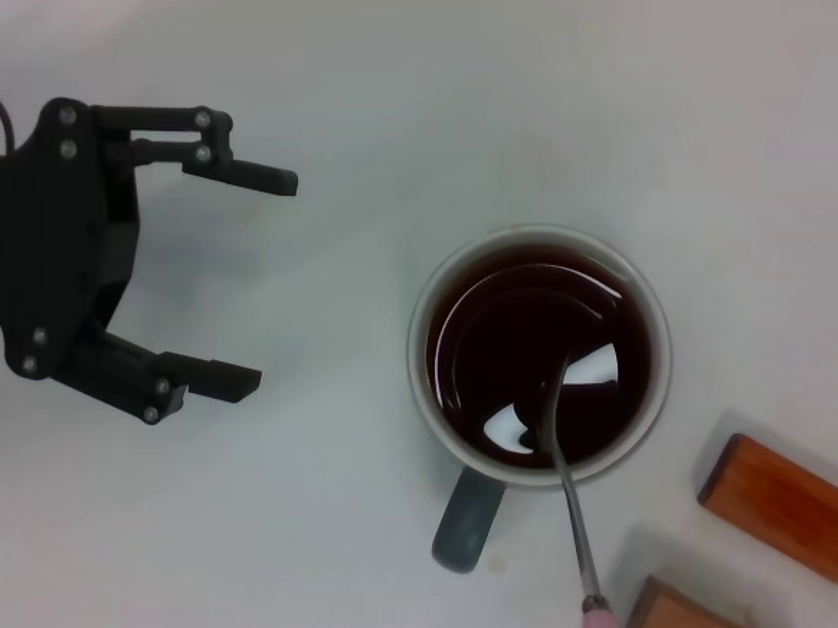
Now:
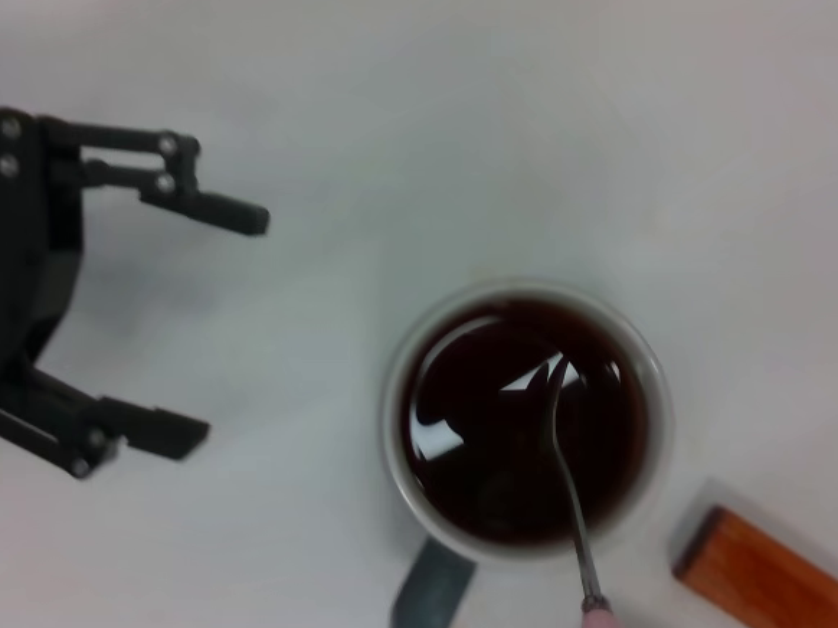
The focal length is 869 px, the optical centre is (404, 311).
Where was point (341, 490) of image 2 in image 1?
[384, 437]
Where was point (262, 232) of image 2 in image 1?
[293, 194]
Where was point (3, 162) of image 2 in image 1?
[64, 146]
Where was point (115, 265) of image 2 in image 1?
[170, 243]
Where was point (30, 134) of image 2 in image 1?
[85, 120]
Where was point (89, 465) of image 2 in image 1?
[159, 413]
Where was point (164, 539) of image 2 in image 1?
[227, 488]
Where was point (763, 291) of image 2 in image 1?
[774, 230]
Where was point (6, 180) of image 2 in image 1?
[66, 162]
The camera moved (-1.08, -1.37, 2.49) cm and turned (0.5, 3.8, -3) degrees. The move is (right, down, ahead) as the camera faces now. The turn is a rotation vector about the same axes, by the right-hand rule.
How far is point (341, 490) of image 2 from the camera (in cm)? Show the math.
In image 1: (384, 437)
Lens distortion: small
With the camera's turn undone = (384, 437) rotated by (-0.5, -3.8, 3) degrees = (319, 443)
Parallax in y = 443 - 490 = -47 px
Pixels from centre = 443 - 311 = 132 px
Depth = (focal length * move down - pixels from centre * move ahead) / parallax = (869 * (-1.37) - 132 * 2.49) / (-47) = (-1190.53 - 328.68) / (-47) = -1519.21 / (-47) = 32.3 cm
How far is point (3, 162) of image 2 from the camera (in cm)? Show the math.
In image 1: (64, 146)
Lens distortion: small
With the camera's turn undone = (64, 146) rotated by (-0.5, -3.8, 3) degrees = (6, 130)
Parallax in y = 130 - 162 = -32 px
Pixels from centre = 130 - 311 = -181 px
Depth = (focal length * move down - pixels from centre * move ahead) / parallax = (869 * (-1.37) - (-181) * 2.49) / (-32) = (-1190.53 - (-450.69)) / (-32) = -739.84 / (-32) = 23.1 cm
